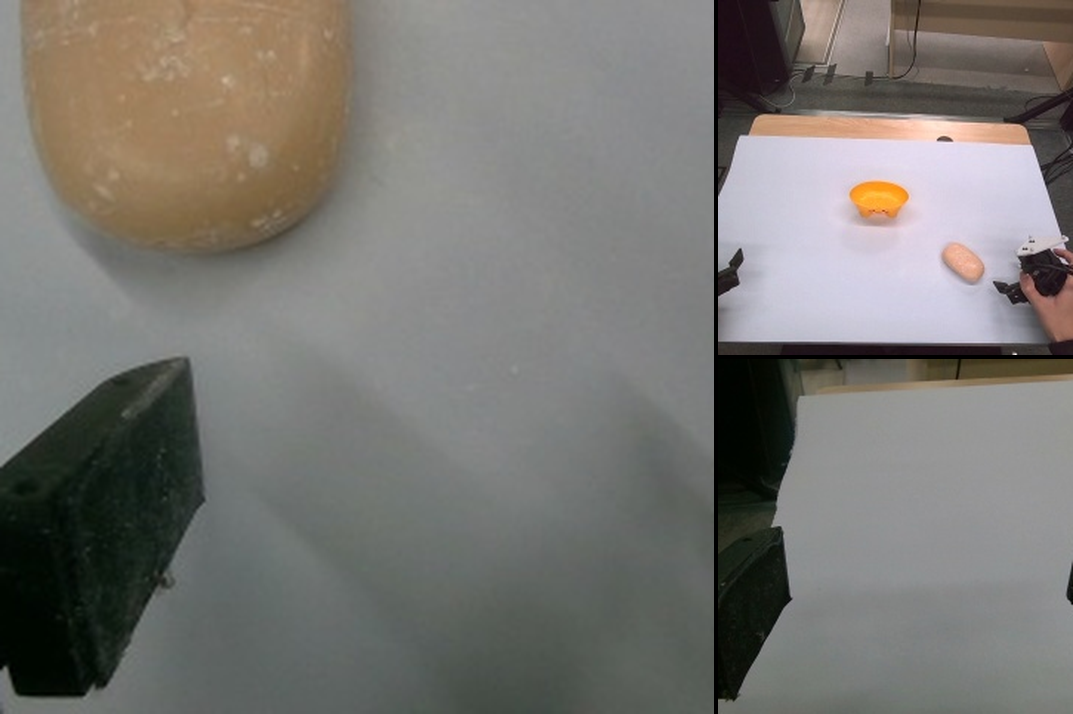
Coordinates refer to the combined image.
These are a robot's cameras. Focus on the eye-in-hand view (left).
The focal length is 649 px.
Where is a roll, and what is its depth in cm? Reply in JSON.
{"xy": [189, 114], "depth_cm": 10.1}
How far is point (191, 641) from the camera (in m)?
0.109
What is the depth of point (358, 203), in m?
0.125
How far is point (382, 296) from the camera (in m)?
0.121
